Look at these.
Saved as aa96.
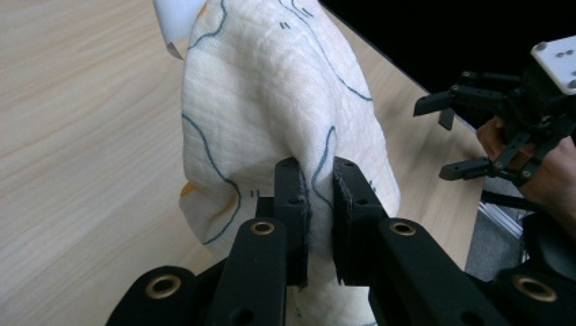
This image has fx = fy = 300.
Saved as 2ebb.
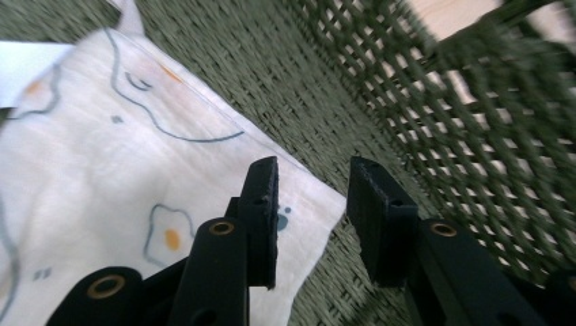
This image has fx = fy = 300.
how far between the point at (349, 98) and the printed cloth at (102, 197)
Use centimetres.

14.8 cm

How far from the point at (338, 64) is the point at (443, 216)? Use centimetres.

12.5 cm

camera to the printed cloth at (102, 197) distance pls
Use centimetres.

13.7 cm

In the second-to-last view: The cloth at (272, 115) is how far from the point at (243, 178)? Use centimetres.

3.4 cm

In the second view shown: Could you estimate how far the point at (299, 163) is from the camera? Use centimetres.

17.2 cm

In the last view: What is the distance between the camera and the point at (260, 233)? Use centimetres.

7.4 cm

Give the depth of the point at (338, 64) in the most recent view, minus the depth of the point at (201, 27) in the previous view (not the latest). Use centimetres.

7.5 cm

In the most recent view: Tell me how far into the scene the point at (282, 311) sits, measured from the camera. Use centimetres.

15.4 cm

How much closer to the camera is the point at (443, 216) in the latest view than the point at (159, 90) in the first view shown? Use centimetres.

6.9 cm

